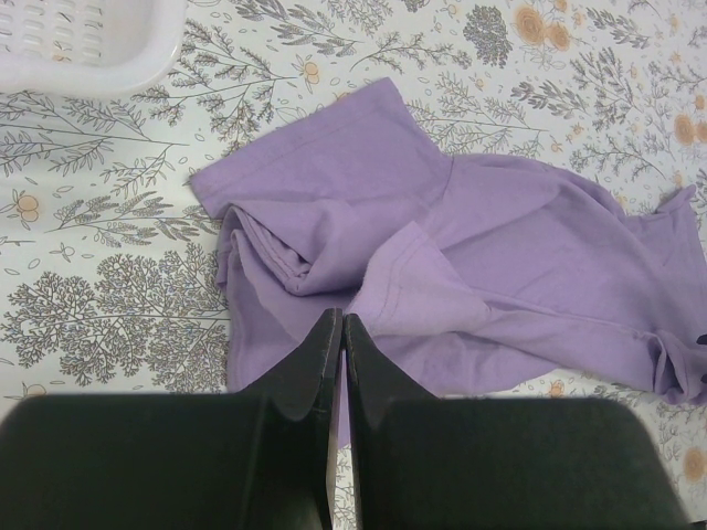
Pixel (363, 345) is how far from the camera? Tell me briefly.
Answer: Around 110 mm.
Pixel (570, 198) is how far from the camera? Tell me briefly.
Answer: Around 425 mm.
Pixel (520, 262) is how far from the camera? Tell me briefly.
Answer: Around 412 mm.
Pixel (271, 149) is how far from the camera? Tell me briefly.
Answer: Around 322 mm.
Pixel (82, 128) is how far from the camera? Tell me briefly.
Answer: Around 278 mm.
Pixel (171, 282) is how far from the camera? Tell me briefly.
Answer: Around 293 mm.
